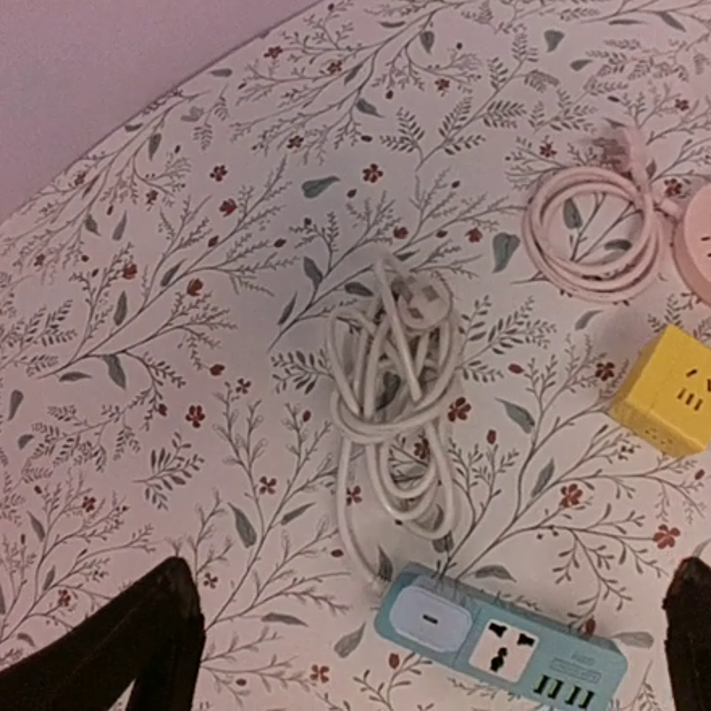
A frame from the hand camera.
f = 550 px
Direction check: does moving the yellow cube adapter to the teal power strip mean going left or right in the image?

left

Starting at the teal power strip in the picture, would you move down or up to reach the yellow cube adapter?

up

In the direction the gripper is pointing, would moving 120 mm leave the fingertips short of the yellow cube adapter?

yep

